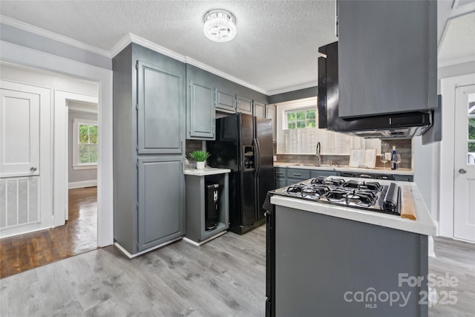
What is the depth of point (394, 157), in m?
3.038
